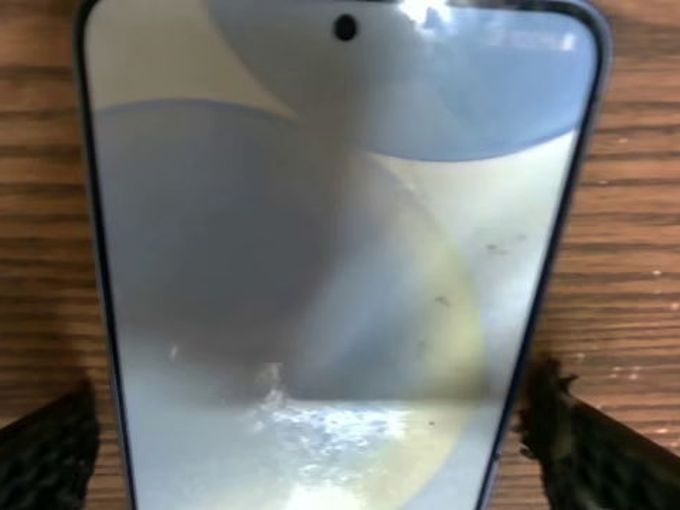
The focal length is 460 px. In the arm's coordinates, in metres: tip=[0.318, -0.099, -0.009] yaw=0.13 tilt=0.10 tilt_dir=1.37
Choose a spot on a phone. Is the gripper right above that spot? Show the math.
Phone: pixel (337, 140)
Going straight down, the gripper lands at: (295, 418)
Error right in the picture ≈ 0.005 m
Error up in the picture ≈ 0.057 m
Picture right, in the arm's axes = (cos(yaw), sin(yaw)) = (cos(0.13), sin(0.13)) = (0.992, 0.130)
Picture up, in the arm's axes = (-sin(yaw), cos(yaw)) = (-0.130, 0.992)
Move = error right · picture right + error up · picture up = 0.005 · (0.992, 0.130) + 0.057 · (-0.130, 0.992) = (-0.002, 0.057) m
New position = tip + move = (0.318, -0.099) + (-0.002, 0.057) = (0.316, -0.042) m
Distance to move = √((-0.002)² + 0.057²) = 0.057 m
Lined up (within 0.02 m)? 0.057 ≥ 0.02, so no
